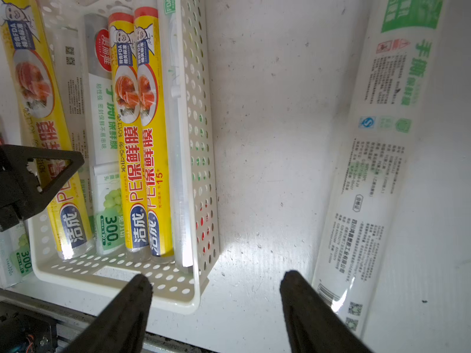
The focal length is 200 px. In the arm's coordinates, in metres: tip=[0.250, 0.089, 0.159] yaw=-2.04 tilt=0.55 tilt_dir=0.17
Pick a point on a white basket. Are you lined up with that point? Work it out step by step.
White basket: at (96, 274)
Where the gripper would land: (254, 216)
Error right in the picture ≈ -0.188 m
Error up in the picture ≈ -0.074 m
Picture right, in the arm's axes = (cos(yaw), sin(yaw)) = (cos(-2.04), sin(-2.04)) = (-0.452, -0.892)
Picture up, in the arm's axes = (-sin(yaw), cos(yaw)) = (0.892, -0.452)
Move = error right × picture right + error up × picture up = -0.188 × (-0.452, -0.892) + (-0.074) × (0.892, -0.452) = (0.019, 0.201) m
Target = tip + move = (0.250, 0.089) + (0.019, 0.201) = (0.269, 0.290) m
Distance to move = √(0.019² + 0.201²) = 0.202 m
Lined up (within 0.02 m)? 0.202 ≥ 0.02, so no
